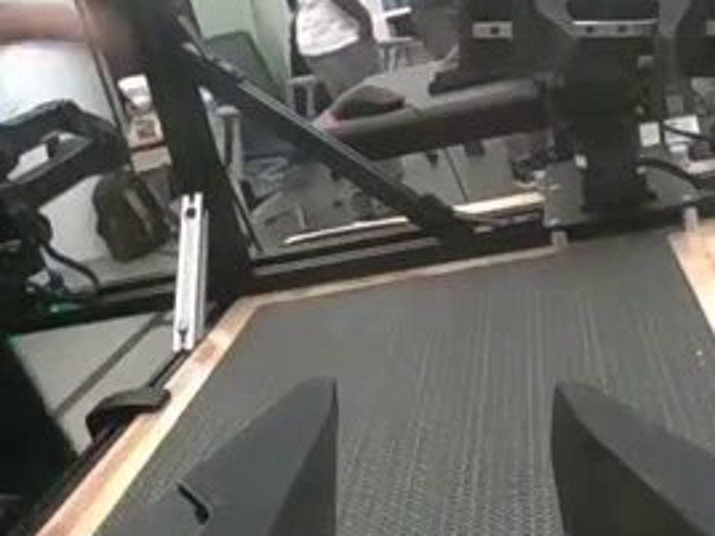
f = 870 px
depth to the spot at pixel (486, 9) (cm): 56.3
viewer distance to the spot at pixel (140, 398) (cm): 63.7
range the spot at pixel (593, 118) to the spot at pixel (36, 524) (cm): 51.5
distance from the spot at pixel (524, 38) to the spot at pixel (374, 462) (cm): 28.5
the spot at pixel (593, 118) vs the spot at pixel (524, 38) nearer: spot at pixel (524, 38)
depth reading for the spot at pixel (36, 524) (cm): 51.0
